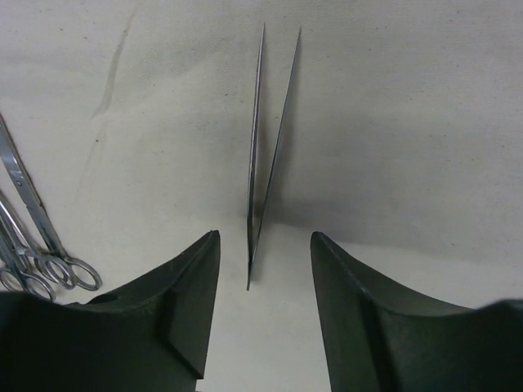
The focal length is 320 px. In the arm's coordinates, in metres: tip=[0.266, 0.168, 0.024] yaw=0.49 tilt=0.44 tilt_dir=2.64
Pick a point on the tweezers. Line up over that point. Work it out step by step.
Tweezers: at (253, 240)
Where the gripper would land: (271, 225)
Gap right in the picture ≈ -0.010 m
Gap up in the picture ≈ -0.012 m
Picture right, in the arm's axes = (cos(yaw), sin(yaw)) = (cos(0.49), sin(0.49)) = (0.882, 0.471)
Picture up, in the arm's axes = (-sin(yaw), cos(yaw)) = (-0.471, 0.882)
Move = gap right × picture right + gap up × picture up = -0.010 × (0.882, 0.471) + (-0.012) × (-0.471, 0.882) = (-0.003, -0.015) m
Goal = tip + move = (0.266, 0.168) + (-0.003, -0.015) = (0.263, 0.153) m
Length of the move = √((-0.003)² + (-0.015)²) = 0.015 m
Lined up before moving (within 0.02 m)? 0.015 < 0.02, so yes
